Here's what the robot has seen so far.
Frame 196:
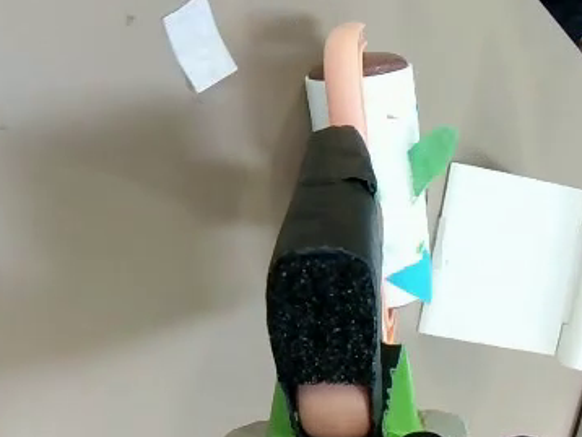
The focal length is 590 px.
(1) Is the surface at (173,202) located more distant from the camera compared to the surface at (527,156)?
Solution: no
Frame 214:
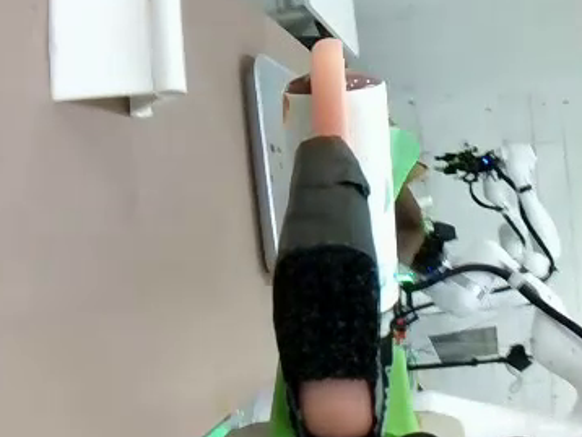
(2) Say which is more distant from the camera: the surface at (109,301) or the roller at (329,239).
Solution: the surface at (109,301)
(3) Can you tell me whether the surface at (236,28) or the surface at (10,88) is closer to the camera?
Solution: the surface at (10,88)
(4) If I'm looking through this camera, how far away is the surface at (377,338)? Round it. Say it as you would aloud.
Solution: ten centimetres
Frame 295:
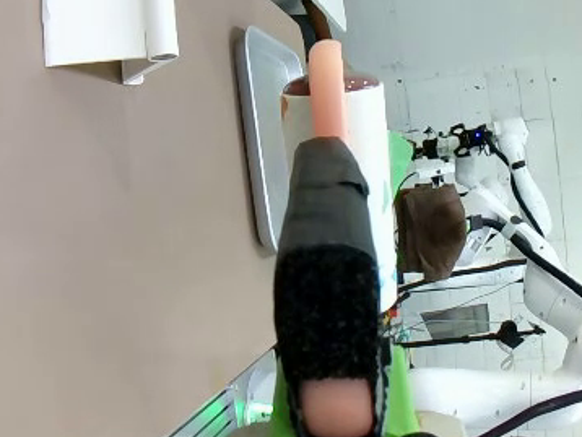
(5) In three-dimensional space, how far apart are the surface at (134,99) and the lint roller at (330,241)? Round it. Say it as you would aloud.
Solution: fifty-three centimetres
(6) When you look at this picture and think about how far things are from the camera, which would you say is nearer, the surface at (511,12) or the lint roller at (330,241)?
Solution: the lint roller at (330,241)
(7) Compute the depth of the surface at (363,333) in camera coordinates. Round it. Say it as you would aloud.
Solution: ten centimetres
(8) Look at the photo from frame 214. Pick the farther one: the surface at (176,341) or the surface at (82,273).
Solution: the surface at (176,341)
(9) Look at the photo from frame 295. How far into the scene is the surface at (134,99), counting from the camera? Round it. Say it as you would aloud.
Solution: fifty-eight centimetres
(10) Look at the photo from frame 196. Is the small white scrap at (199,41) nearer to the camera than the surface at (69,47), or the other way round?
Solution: the surface at (69,47)
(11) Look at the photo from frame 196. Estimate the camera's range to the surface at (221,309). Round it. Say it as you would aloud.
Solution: twenty-three centimetres
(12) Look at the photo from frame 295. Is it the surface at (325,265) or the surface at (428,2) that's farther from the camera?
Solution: the surface at (428,2)
